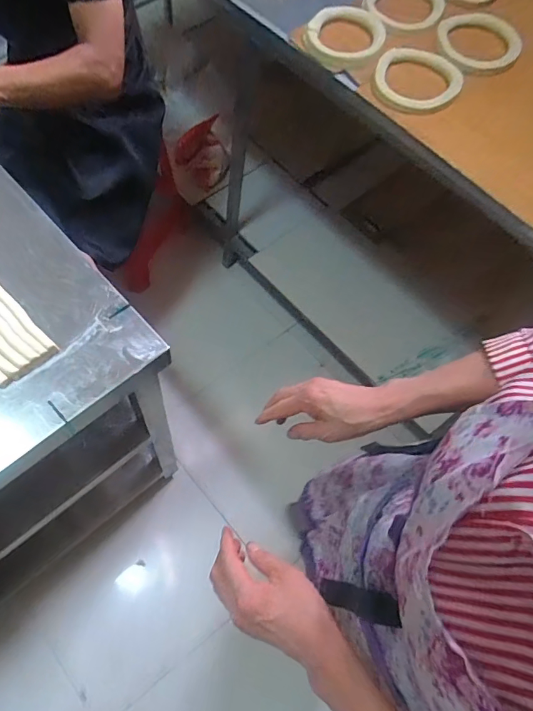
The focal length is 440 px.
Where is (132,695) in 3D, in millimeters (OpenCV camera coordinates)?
(-385, 988, 1109)

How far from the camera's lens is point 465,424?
1.077ft

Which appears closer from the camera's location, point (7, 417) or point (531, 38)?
point (7, 417)

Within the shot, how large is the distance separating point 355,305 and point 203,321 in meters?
0.54

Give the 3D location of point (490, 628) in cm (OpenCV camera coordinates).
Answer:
(12.2, 15.2, 24.7)

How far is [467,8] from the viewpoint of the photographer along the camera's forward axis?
112.2cm

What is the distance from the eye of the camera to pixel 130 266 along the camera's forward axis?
1.63 metres

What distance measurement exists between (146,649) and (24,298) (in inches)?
43.96

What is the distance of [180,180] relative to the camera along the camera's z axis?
5.585ft

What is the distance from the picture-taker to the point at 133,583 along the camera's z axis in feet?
4.14

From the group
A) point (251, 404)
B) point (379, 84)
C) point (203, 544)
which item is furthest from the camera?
point (251, 404)

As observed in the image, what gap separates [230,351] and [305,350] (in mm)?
270

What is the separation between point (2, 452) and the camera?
21.97 inches

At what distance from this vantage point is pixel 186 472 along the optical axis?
1357 millimetres

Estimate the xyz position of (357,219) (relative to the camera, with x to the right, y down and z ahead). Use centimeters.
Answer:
(29.1, -44.5, 167.2)

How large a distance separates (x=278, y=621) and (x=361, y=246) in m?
1.49

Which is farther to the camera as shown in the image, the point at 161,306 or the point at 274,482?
the point at 161,306

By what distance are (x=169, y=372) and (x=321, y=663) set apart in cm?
124.0

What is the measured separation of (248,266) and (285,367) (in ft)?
1.34

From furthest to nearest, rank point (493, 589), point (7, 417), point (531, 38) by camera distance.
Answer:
point (531, 38), point (7, 417), point (493, 589)

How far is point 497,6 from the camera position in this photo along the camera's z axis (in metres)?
1.16

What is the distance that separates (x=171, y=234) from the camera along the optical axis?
1.68 meters

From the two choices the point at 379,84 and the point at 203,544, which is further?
the point at 203,544
